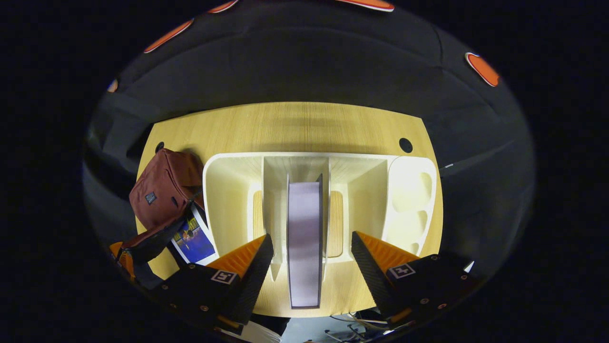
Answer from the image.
In this picture, how far from the camera is point [362, 130]?
[1] 40.6 centimeters
[2] 60.3 centimeters
[3] 27.4 centimeters

[1]

Estimate how far point [397, 83] lies from point [393, 200] in the physical scene.
[1] 28.6 centimeters
[2] 13.8 centimeters
[3] 59.0 centimeters

[1]

Quick one: depth of point [393, 200]?
[1] 13.0 centimeters
[2] 19.0 centimeters

[2]

Determine the distance from point [406, 253] to point [402, 123].
[1] 50.0 centimeters
[2] 100.6 centimeters

[1]

Report the depth value at point [266, 244].
[1] 27.3 centimeters
[2] 18.9 centimeters
[3] 13.2 centimeters

[3]

What depth would a depth sensor at the camera report for point [295, 242]?
[1] 18.0 centimeters
[2] 11.4 centimeters

[2]

